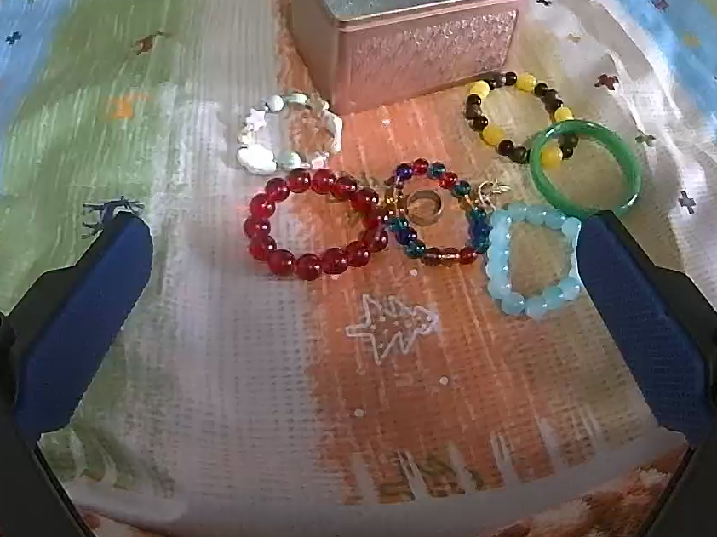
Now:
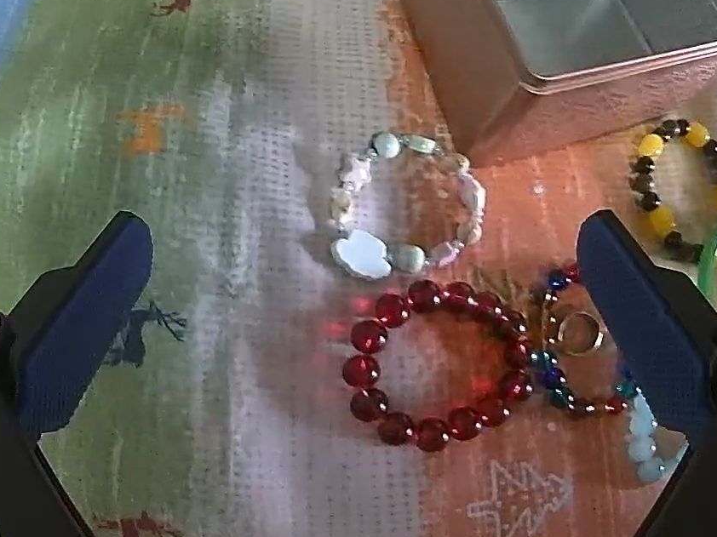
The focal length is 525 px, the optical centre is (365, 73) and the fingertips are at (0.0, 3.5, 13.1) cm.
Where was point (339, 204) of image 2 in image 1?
[242, 132]
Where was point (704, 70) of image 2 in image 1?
[494, 20]
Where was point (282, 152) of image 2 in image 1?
[208, 113]
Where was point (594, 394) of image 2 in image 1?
[446, 247]
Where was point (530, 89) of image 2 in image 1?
[338, 31]
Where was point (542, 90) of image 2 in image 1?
[345, 29]
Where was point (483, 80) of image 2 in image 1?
[323, 45]
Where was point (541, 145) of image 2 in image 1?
[386, 96]
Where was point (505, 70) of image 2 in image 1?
[328, 28]
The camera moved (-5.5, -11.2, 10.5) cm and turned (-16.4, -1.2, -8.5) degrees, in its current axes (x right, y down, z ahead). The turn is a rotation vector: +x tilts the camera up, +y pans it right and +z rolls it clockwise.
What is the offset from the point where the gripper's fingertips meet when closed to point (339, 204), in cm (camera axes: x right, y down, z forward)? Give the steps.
Match in image 1: (242, 132)
Lens distortion: small
Corrected for the turn = (242, 132) rotated by (16.4, 1.2, 8.5) degrees = (256, -37)
Shift in y = -37 − 204 = -241 px
Pixels from centre = -37 − 73 = -110 px
Depth = (focal length × move down − pixels from centre × move ahead) ÷ shift = (525 × (-11.2) − (-110) × 10.5) ÷ (-241) = (-5880 − (-1155)) ÷ (-241) = -4725 ÷ (-241) = 19.6 cm
Right of the camera = (x − centre x) × depth ÷ focal length = (339 − 365) × 19.6 ÷ 525 = -1.0 cm
Down from the camera = (y − centre y) × depth ÷ focal length = (204 − 73) × 19.6 ÷ 525 = 4.9 cm
From the fingertips = (right, down, depth) − fingertips = (-1.0, 4.9, 19.6) − (0.0, 3.5, 13.1) = (-1.0, 1.4, 6.5) cm
Between the fingers? no
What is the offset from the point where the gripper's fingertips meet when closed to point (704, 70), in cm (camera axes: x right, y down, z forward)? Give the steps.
Match in image 1: (494, 20)
Lens distortion: noticeable, but triangulation still works here
Corrected for the turn = (494, 20) rotated by (16.4, 1.2, 8.5) degrees = (534, -118)
Shift in y = -118 − 70 = -188 px
Pixels from centre = -118 − 73 = -191 px
Depth = (focal length × move down − pixels from centre × move ahead) ÷ shift = (525 × (-11.2) − (-191) × 10.5) ÷ (-188) = (-5880 − (-2005.5)) ÷ (-188) = -3874.5 ÷ (-188) = 20.6 cm
Right of the camera ≈ 15.7 cm
Down from the camera ≈ -0.1 cm
From the fingertips = (right, down, depth) − fingertips = (15.7, -0.1, 20.6) − (0.0, 3.5, 13.1) = (15.7, -3.6, 7.5) cm
Between the fingers? no
